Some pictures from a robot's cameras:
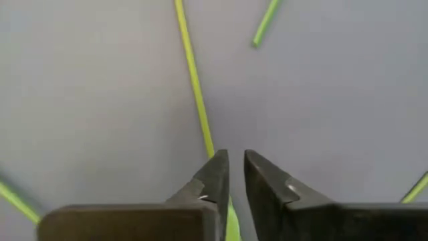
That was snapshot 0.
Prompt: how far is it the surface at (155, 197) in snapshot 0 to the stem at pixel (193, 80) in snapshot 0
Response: ~8.0 centimeters

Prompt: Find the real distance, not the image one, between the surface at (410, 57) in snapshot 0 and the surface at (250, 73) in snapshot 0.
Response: ~13.8 centimeters

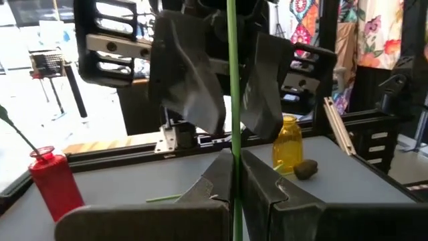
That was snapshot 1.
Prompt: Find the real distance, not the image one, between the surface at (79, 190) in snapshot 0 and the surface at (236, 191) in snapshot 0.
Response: ~10.2 centimeters

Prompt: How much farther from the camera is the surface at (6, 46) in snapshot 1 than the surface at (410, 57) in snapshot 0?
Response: 341.9 centimeters

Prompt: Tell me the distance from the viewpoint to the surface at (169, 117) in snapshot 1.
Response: ~54.6 centimeters

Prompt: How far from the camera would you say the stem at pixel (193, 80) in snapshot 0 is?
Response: ~13.7 centimeters

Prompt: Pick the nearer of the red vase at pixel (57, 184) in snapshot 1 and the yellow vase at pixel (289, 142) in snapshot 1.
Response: the red vase

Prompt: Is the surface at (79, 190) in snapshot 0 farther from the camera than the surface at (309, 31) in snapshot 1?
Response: no

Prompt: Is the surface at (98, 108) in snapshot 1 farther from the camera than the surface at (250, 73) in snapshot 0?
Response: yes

